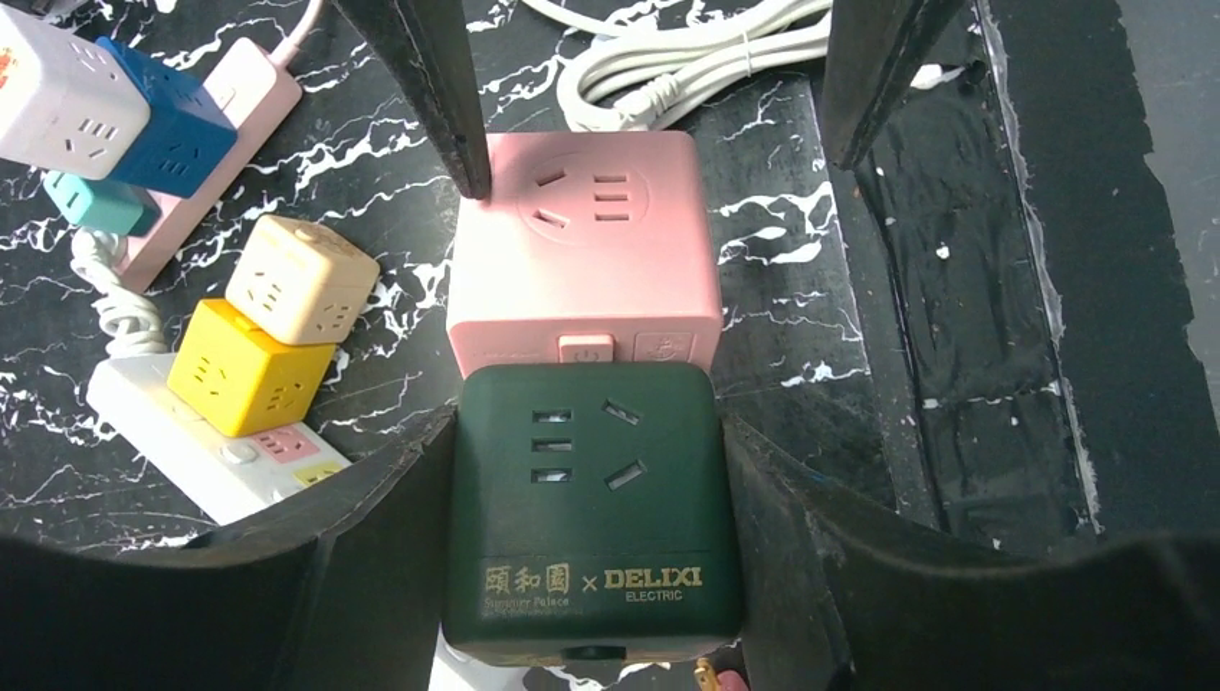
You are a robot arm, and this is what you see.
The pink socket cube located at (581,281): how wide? Close to 5.6 centimetres.
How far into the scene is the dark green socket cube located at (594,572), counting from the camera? It's 11.2 centimetres away.
